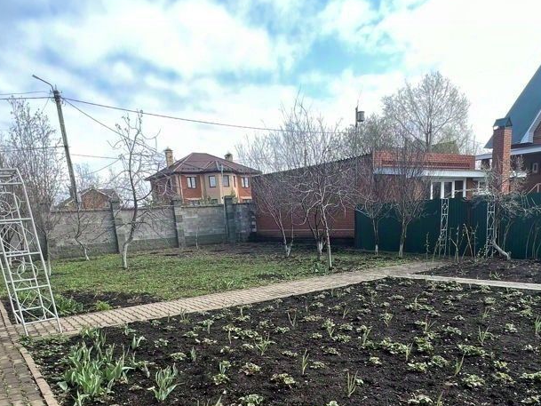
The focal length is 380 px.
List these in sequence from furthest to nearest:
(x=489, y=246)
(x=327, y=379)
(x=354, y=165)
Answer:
(x=354, y=165) > (x=489, y=246) > (x=327, y=379)

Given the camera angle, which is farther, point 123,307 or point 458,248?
point 458,248

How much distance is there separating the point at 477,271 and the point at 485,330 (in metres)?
4.03

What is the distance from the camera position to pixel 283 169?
11442mm

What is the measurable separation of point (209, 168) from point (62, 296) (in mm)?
28882

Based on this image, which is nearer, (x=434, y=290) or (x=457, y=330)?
(x=457, y=330)

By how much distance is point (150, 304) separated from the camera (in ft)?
21.7

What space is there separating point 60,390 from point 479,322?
441cm

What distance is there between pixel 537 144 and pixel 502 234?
883 centimetres

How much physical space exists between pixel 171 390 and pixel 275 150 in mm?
9058

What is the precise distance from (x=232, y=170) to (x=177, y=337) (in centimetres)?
3012

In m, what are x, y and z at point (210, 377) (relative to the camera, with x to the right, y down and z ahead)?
(-0.48, 1.53, 3.39)

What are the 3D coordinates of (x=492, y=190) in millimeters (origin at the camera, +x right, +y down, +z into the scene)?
(5873, -322, 9320)

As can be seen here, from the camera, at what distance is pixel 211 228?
719 inches

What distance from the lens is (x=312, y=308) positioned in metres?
5.52

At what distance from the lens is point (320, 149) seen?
9.56 metres

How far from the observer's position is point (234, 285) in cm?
767

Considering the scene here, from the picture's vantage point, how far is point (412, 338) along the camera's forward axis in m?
3.97

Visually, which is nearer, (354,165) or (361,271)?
(361,271)

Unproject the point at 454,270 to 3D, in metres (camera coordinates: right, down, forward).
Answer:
(4.11, 1.49, 7.89)

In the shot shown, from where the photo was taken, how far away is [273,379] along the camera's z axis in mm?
3209

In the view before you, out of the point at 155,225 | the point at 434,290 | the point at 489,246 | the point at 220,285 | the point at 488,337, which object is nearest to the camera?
the point at 488,337

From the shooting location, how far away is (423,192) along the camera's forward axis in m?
12.1
